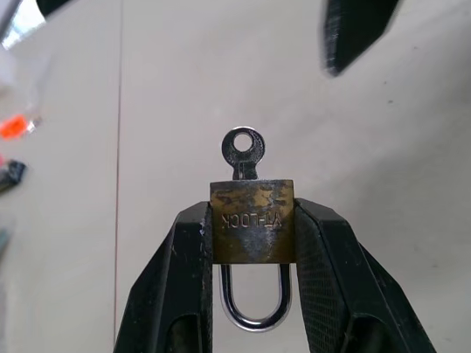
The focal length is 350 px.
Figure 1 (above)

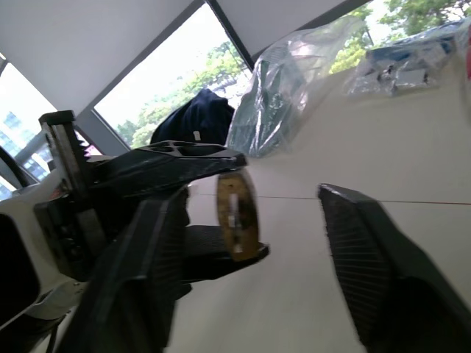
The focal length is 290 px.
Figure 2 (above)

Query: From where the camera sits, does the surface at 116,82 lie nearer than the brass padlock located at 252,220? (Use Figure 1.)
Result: no
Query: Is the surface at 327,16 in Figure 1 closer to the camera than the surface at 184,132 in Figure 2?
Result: yes
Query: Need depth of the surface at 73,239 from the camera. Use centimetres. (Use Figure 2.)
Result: 11.9 centimeters
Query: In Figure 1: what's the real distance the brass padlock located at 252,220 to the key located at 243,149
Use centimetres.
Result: 2.4 centimeters
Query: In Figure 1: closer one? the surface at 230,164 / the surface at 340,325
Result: the surface at 340,325
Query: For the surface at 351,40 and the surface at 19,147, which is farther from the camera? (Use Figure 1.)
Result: the surface at 19,147
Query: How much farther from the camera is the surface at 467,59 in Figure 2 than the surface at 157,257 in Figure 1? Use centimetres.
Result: 24.4 centimeters
